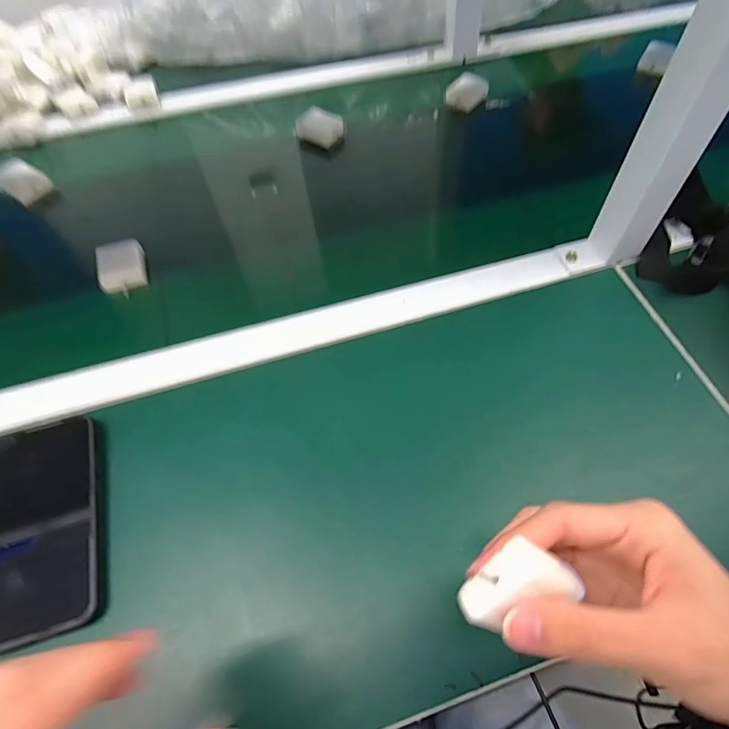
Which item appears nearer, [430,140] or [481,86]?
[481,86]

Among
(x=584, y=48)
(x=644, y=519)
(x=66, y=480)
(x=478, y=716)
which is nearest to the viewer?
(x=644, y=519)

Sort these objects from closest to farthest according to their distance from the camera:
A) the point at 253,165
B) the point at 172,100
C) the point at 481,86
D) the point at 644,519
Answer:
the point at 644,519 < the point at 481,86 < the point at 172,100 < the point at 253,165

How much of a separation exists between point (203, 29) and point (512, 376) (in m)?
0.65

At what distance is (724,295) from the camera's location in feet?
1.36

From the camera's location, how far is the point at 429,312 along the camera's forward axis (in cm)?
43.5

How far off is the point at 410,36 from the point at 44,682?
840mm

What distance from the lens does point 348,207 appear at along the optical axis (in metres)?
0.91

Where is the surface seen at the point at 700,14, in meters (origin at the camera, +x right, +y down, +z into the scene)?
(0.230, -0.234, 0.299)

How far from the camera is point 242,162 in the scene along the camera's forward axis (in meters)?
1.62

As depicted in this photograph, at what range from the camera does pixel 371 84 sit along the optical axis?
75.5 cm

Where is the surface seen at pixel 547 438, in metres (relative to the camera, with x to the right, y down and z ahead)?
(0.234, 0.096, 0.522)

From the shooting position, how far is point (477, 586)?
0.18 metres

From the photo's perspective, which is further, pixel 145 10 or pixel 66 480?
pixel 145 10

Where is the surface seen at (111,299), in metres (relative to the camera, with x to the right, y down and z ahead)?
(-0.694, -0.169, 1.317)

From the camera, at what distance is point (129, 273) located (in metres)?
0.47

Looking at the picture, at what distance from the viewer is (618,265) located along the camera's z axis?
17.62 inches

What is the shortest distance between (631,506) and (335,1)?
77.3cm

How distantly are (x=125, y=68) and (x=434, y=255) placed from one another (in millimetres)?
605

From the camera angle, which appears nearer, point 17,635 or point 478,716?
point 17,635

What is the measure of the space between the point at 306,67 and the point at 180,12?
0.575 ft

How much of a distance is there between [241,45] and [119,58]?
180 mm

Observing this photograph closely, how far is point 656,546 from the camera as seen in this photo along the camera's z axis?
0.18 m
